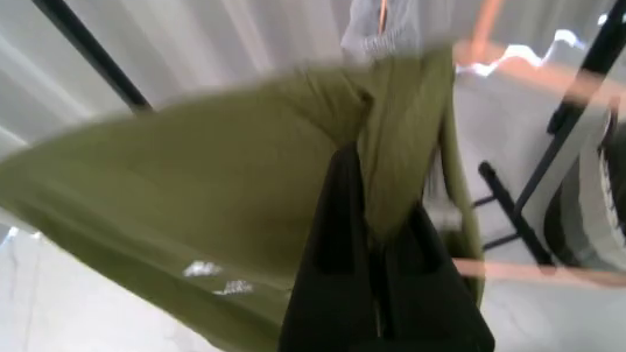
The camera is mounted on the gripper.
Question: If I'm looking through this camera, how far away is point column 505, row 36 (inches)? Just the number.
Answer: 55

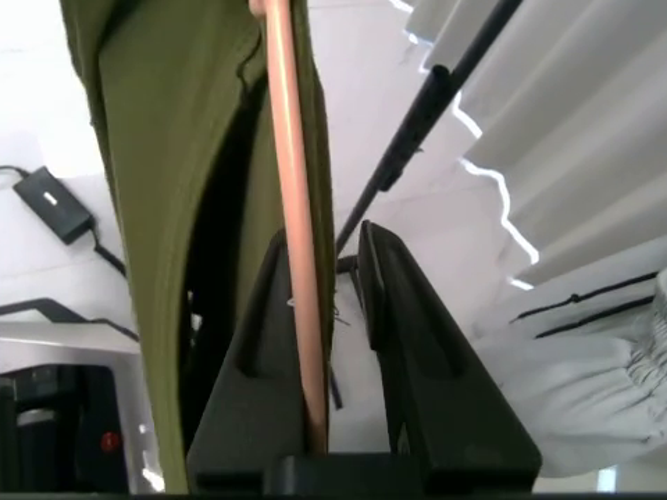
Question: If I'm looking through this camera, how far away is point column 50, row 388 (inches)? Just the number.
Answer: 31

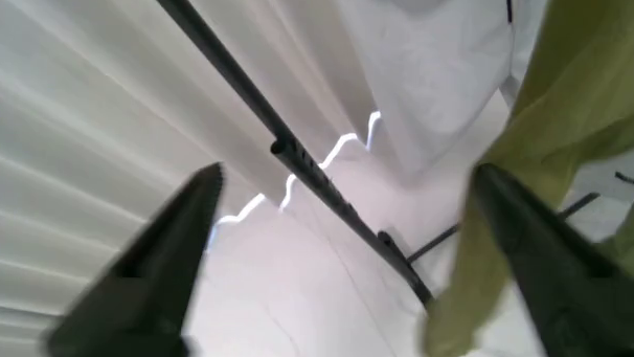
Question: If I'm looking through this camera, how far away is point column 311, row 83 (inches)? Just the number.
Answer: 45

